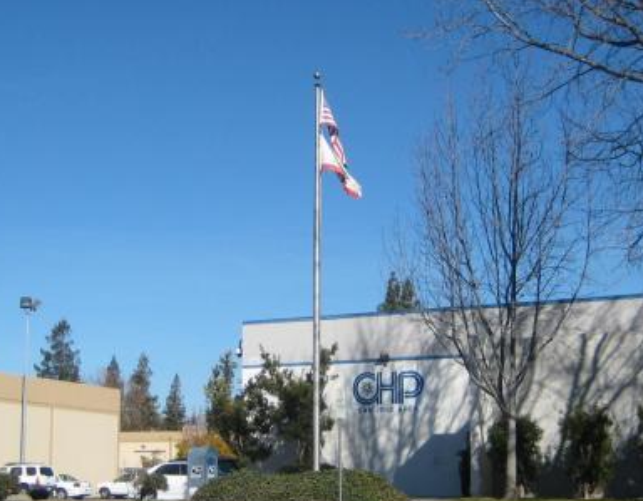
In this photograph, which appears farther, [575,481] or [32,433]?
[32,433]

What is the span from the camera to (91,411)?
73594 mm

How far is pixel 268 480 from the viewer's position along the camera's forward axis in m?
28.2

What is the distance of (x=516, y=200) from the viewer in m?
27.6

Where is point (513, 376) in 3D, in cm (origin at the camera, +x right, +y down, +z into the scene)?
(475, 312, 2853)

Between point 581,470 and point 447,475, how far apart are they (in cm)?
794

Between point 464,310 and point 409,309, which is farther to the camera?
point 409,309

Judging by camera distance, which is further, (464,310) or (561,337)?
(561,337)

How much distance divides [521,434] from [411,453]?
7.46 meters

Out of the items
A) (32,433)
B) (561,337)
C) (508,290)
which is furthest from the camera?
(32,433)

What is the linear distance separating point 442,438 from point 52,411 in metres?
37.0

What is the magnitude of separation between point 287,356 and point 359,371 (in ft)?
11.7

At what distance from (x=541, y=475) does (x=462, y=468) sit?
3.11m

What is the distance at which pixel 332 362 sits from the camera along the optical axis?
41.0 meters

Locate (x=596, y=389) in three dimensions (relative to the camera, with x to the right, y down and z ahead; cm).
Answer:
(776, 393, 3257)

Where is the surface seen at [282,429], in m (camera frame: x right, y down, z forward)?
(-1.35, 6.15, 39.10)

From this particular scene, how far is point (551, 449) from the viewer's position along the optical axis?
108ft

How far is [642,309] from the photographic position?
3569 centimetres

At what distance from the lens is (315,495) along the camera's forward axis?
26954 mm

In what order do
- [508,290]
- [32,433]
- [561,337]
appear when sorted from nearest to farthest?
[508,290] < [561,337] < [32,433]

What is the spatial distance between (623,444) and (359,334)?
11950 millimetres

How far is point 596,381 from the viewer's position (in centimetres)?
3265

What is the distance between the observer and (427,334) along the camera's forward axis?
39298mm
